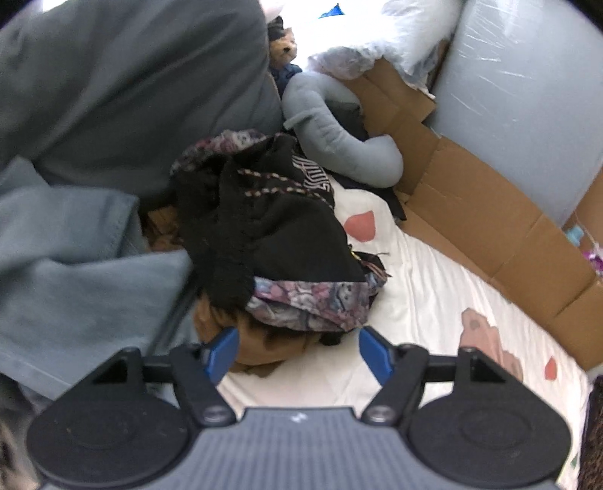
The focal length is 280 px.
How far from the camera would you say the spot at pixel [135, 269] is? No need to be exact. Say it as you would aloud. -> twenty-five centimetres
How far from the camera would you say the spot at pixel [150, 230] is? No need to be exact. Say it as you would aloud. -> thirty-five centimetres
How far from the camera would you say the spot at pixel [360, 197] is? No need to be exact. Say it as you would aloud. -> forty-eight centimetres
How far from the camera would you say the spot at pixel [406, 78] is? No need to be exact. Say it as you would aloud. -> forty-five centimetres
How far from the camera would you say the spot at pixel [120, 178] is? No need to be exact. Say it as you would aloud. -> thirty-one centimetres
